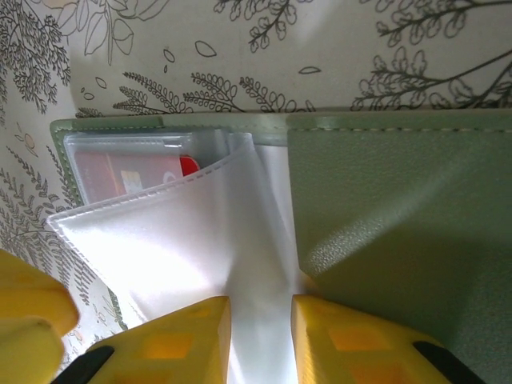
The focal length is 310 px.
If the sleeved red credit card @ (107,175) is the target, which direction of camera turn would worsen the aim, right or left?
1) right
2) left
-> 1)
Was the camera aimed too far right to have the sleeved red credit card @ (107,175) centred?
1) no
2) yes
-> 2)
